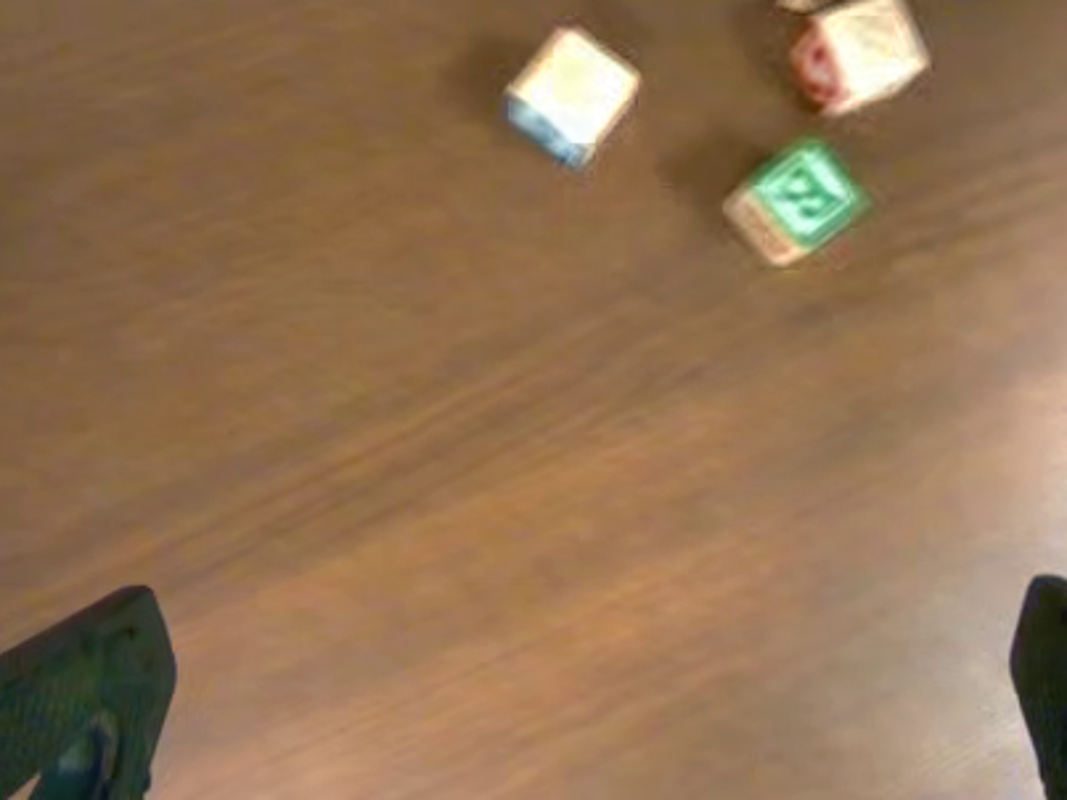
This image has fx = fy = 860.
Please work out how wide the green-faced cube near (x=798, y=202) is. (Unit: centimeters) Roughly is fine.
4cm.

